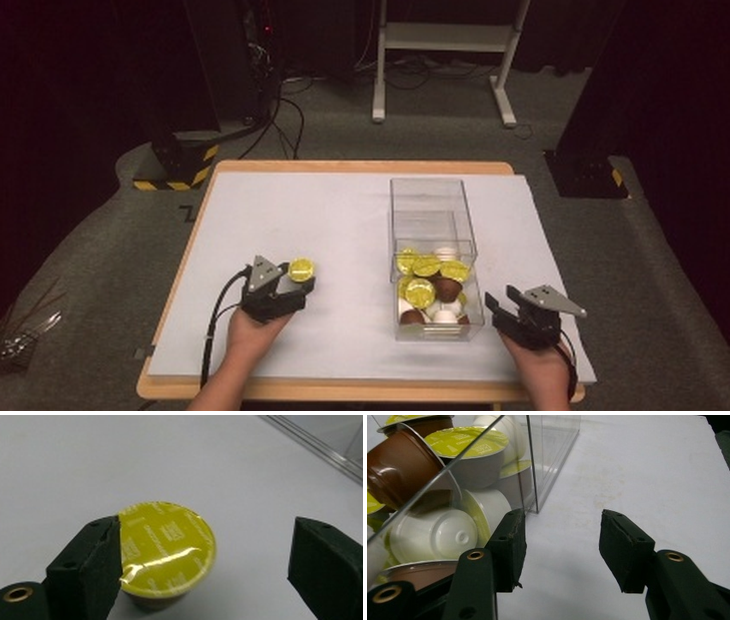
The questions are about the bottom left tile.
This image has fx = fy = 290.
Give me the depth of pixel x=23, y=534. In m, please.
approximately 0.187m

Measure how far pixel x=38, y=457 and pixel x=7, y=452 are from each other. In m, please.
approximately 0.025m

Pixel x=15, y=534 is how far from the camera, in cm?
approximately 18.5cm

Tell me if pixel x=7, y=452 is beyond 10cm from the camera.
yes

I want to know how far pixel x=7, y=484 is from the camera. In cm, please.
approximately 21.9cm

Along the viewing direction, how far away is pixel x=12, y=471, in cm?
approximately 23.4cm

